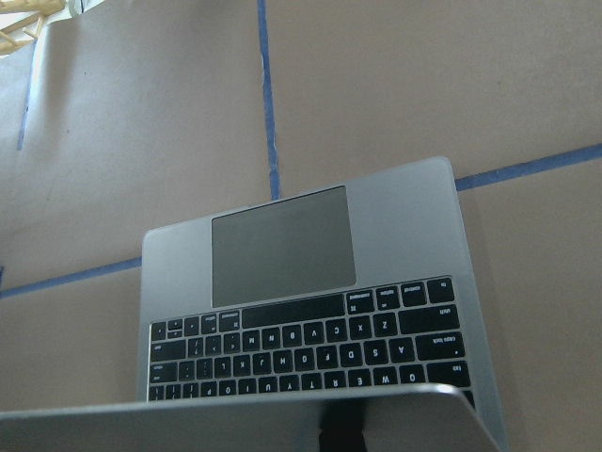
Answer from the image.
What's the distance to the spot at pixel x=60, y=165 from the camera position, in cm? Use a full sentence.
The spot at pixel x=60, y=165 is at a depth of 56.4 cm.
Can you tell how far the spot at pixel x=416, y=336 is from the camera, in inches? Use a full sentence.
The spot at pixel x=416, y=336 sits 12.2 in from the camera.
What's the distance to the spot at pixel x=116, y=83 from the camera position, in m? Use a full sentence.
The camera is separated from the spot at pixel x=116, y=83 by 0.562 m.
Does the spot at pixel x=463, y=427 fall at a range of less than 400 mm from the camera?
Yes.
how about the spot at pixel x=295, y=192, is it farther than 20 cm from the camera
Yes.
